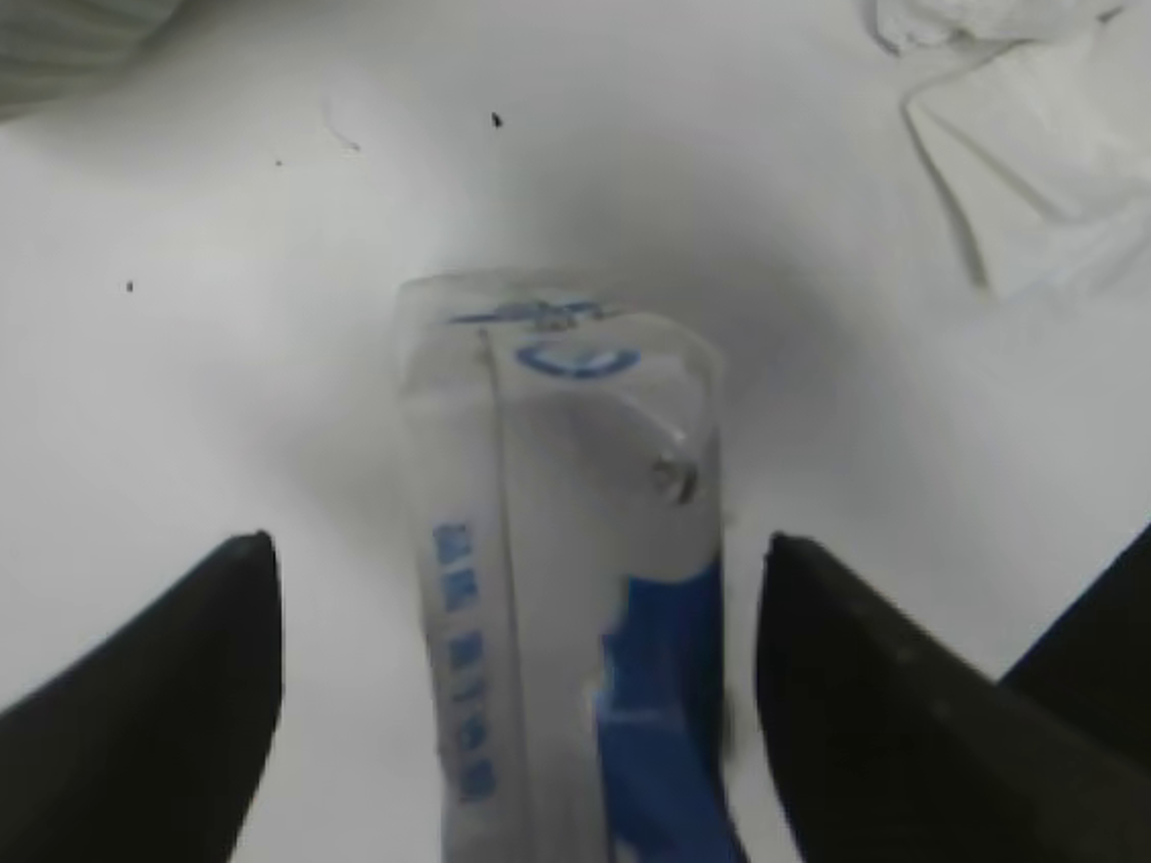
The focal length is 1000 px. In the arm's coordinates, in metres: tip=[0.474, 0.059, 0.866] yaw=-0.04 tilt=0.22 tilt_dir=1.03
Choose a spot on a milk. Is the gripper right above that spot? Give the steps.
Milk: pixel (560, 557)
Going straight down, the gripper lands at: (522, 615)
Offset right in the image ≈ 0.003 m
Offset up in the image ≈ 0.011 m
Image right, in the arm's axes = (cos(yaw), sin(yaw)) = (cos(-0.04), sin(-0.04)) = (0.999, -0.040)
Image up, in the arm's axes = (-sin(yaw), cos(yaw)) = (0.040, 0.999)
Move = offset right · image right + offset up · image up = 0.003 · (0.999, -0.040) + 0.011 · (0.040, 0.999) = (0.003, 0.011) m
Target = tip + move = (0.474, 0.059) + (0.003, 0.011) = (0.477, 0.070) m
Distance to move = √(0.003² + 0.011²) = 0.011 m
Lined up (within 0.02 m)? 0.011 < 0.02, so yes
